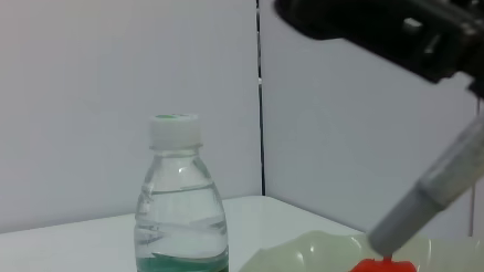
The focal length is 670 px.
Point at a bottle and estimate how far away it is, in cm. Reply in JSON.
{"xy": [181, 226], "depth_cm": 40.5}
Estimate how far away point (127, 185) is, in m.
0.878
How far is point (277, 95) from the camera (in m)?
0.891
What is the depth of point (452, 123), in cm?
62.1
